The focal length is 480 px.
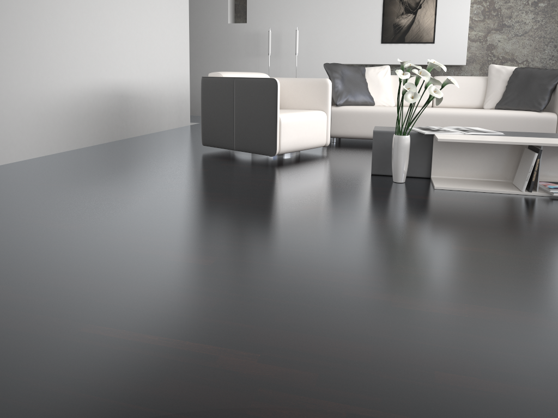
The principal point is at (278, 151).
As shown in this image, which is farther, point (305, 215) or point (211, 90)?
point (211, 90)

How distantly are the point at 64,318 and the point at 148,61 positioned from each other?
14.4 ft

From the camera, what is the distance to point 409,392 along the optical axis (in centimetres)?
104

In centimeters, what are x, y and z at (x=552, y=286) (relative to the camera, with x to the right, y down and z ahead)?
(91, 45, 159)

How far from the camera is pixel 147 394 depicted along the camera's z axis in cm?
102

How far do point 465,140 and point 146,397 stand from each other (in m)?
2.41

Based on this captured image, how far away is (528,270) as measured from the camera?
1.72 m

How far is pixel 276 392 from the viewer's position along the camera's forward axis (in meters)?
1.03

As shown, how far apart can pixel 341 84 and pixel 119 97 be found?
7.43ft

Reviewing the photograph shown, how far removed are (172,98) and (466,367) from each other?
5.26 metres

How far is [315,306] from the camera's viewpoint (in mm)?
1425

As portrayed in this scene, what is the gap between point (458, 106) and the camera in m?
5.12

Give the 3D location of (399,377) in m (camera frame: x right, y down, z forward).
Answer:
(0.27, 0.52, 1.09)

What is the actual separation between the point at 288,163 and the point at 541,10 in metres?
5.04

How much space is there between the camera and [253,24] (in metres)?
7.48

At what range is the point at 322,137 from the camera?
420 centimetres

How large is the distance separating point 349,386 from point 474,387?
11.0 inches

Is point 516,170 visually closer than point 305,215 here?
No

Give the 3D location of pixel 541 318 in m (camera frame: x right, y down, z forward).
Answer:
(0.75, 0.48, 1.38)

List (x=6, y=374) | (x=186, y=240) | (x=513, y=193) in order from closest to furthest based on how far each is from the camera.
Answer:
(x=6, y=374) < (x=186, y=240) < (x=513, y=193)

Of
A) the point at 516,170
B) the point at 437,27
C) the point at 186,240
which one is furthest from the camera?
the point at 437,27

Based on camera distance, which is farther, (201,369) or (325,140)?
(325,140)

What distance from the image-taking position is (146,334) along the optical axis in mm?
1255
